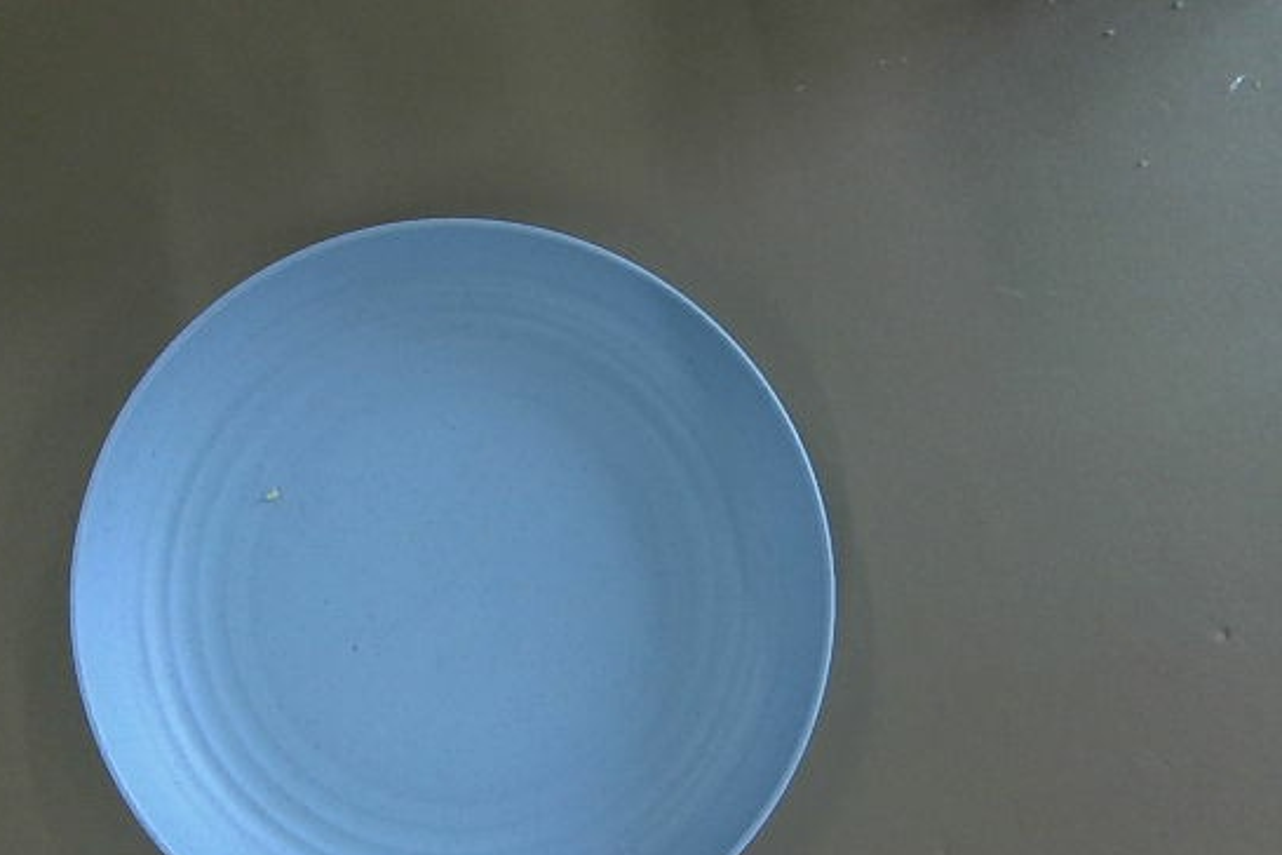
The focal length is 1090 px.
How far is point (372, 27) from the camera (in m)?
0.36
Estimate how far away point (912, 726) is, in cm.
35.9
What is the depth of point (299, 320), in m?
0.34
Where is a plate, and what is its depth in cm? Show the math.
Pixel: (456, 597)
Opposite edges: (71, 601), (834, 601)
Span in pixels = 834 - 71 = 763 px
Physical span ≈ 22.9 cm
Distance from the camera = focal length · physical span / span in pixels = 1090 · 22.9 / 763 = 32.7 cm
